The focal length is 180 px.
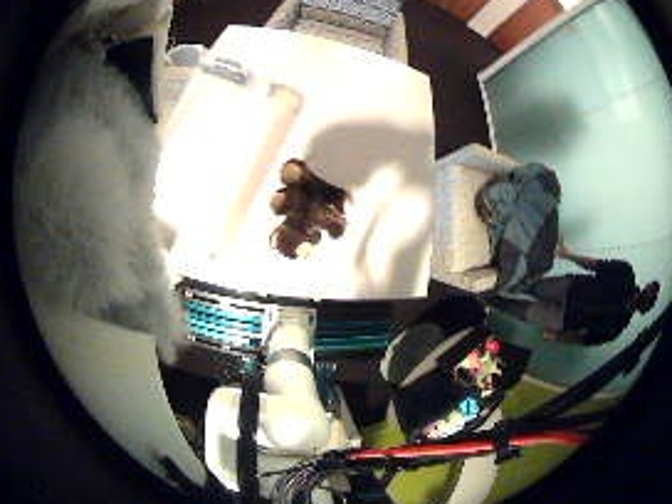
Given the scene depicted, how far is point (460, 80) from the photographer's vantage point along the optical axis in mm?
1350

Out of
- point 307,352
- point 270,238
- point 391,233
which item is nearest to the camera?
point 270,238

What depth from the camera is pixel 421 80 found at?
1.453 feet

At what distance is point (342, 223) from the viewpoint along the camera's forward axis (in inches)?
16.38

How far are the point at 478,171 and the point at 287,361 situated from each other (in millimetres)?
1356

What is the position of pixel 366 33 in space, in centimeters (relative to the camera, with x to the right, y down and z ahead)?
(18.3, -141.8, 65.7)

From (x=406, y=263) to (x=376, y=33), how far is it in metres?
1.463

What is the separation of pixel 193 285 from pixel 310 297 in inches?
12.88

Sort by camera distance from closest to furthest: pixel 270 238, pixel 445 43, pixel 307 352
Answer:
pixel 270 238, pixel 307 352, pixel 445 43

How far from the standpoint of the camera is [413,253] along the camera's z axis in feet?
1.680

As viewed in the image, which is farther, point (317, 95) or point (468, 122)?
point (468, 122)

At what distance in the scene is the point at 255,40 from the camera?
0.314 metres

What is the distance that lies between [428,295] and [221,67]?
5.798 feet

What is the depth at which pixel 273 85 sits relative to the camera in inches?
14.42

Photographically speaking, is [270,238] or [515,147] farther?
[515,147]

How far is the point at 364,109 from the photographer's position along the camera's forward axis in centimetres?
42.5

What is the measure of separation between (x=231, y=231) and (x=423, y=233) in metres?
0.512

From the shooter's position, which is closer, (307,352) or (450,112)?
(307,352)

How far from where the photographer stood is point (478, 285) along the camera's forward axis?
821 mm

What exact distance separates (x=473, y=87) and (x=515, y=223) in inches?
84.13

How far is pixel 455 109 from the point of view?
4.506 feet

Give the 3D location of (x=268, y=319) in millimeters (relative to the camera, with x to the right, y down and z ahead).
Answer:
(-177, 185, 485)

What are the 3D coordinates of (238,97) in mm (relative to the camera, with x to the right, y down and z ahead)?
(-258, -360, 325)
